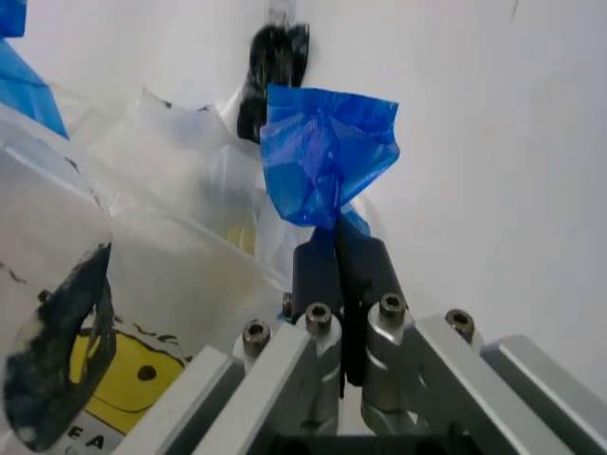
The spot at pixel x=427, y=88 is how far from the spot at pixel x=591, y=380?
A: 78 mm B: 164 mm C: 344 mm D: 37 mm
C
What's the depth to the spot at pixel x=412, y=219?
A: 86 mm B: 144 mm C: 240 mm D: 401 mm
D
What's the range from the camera to the spot at pixel x=370, y=23?
A: 227 mm B: 366 mm C: 945 mm D: 588 mm
B
For the log: distance between the spot at pixel x=412, y=219 and the spot at pixel x=536, y=206?
A: 55 mm B: 222 mm C: 87 mm D: 139 mm
D
If I drew a straight line from the spot at pixel x=406, y=215 to the spot at pixel x=490, y=248, how long would it be?
A: 107 mm B: 473 mm C: 995 mm D: 225 mm
A
What distance separates the spot at pixel x=490, y=248 from the camera?
A: 1497 mm B: 757 mm C: 383 mm D: 2960 mm
C
What distance separates the spot at pixel x=406, y=215 from the camera?
A: 402 mm B: 264 mm
A
Report the depth value at the spot at pixel x=591, y=380.
A: 255 mm B: 383 mm
B
